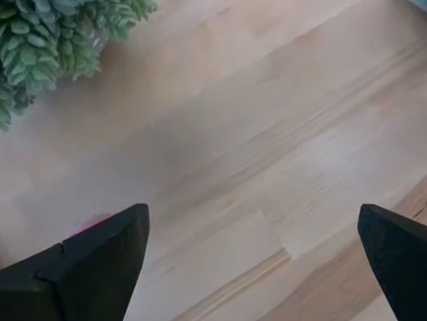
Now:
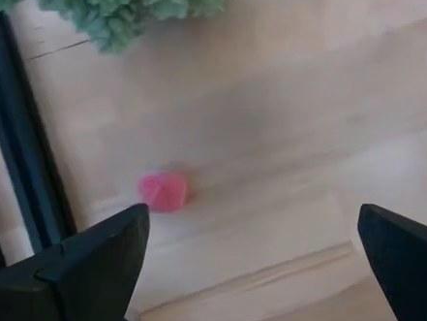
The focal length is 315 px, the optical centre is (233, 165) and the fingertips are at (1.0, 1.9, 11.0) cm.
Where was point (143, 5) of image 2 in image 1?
[11, 85]
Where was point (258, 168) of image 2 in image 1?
[186, 198]
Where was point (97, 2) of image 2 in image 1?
out of view
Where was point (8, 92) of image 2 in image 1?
out of view
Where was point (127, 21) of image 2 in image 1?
[3, 100]
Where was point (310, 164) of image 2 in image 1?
[233, 184]
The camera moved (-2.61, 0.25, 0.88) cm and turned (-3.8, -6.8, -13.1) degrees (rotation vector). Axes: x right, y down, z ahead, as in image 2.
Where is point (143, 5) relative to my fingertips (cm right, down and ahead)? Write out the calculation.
In image 1: (11, 85)
Lens distortion: small
Without the rotation = (11, 85) rotated by (3.8, 6.8, 13.1) degrees = (83, 26)
Shift in x = 83 - 143 = -60 px
Pixels from centre = 83 - 233 = -150 px
Depth = (focal length * move right - pixels from centre * move ahead) / shift = (315 * (-2.61) - (-150) * 0.88) / (-60) = (-822.15 - (-132)) / (-60) = -690.15 / (-60) = 11.5 cm
Right of the camera = (x - centre x) * depth / focal length = (143 - 233) * 11.5 / 315 = -3.3 cm
Down from the camera = (y - centre y) * depth / focal length = (5 - 165) * 11.5 / 315 = -5.8 cm
From the fingertips = (right, down, depth) - fingertips = (-3.3, -5.8, 11.5) - (1.0, 1.9, 11.0) = (-4.3, -7.7, 0.5) cm
Between the fingers? no
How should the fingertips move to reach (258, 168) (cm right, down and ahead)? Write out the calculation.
In image 1: (186, 198)
Lens distortion: small
Without the rotation = (186, 198) rotated by (3.8, 6.8, 13.1) degrees = (220, 170)
Shift in x = 220 - 258 = -38 px
Pixels from centre = 220 - 233 = -13 px
Depth = (focal length * move right - pixels from centre * move ahead) / shift = (315 * (-2.61) - (-13) * 0.88) / (-38) = (-822.15 - (-11.44)) / (-38) = -810.71 / (-38) = 21.3 cm
Right of the camera = (x - centre x) * depth / focal length = (258 - 233) * 21.3 / 315 = 1.7 cm
Down from the camera = (y - centre y) * depth / focal length = (168 - 165) * 21.3 / 315 = 0.2 cm
From the fingertips = (right, down, depth) - fingertips = (1.7, 0.2, 21.3) - (1.0, 1.9, 11.0) = (0.7, -1.7, 10.3) cm
Between the fingers? no
